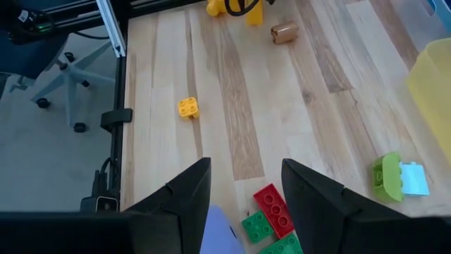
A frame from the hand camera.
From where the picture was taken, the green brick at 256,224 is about 30 cm away.
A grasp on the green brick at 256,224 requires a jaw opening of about 3 cm.
